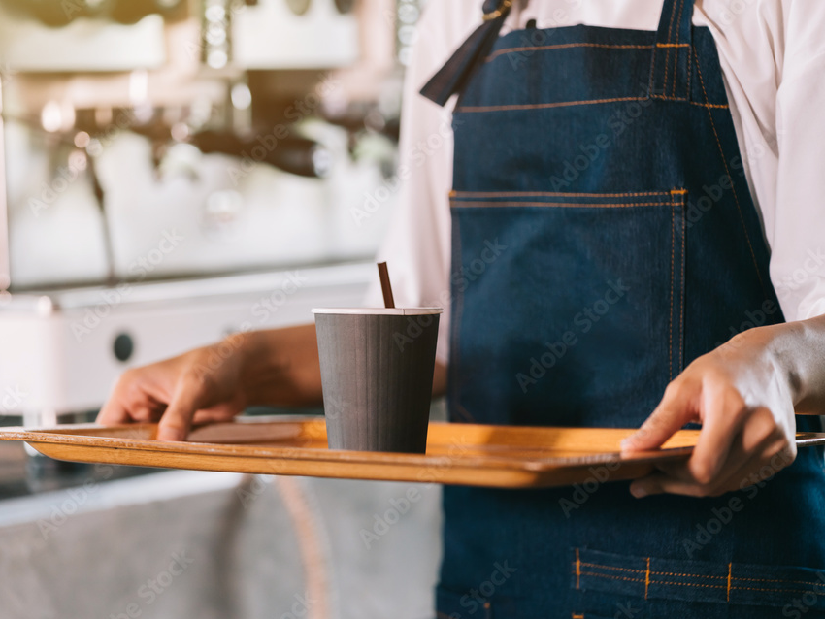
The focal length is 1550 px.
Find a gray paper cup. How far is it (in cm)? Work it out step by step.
Pixel: (377, 375)
Endpoints: (375, 308), (379, 449)
Size in the image = √((379 − 375)² + (449 − 308)²) = 141 px
Actual size ≈ 9.1 cm
Depth = focal length × actual size / size in the image = 1550 × 9.1 / 141 = 100.0 cm
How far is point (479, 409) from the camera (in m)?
1.226
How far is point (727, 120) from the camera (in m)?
1.101
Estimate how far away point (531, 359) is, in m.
1.184
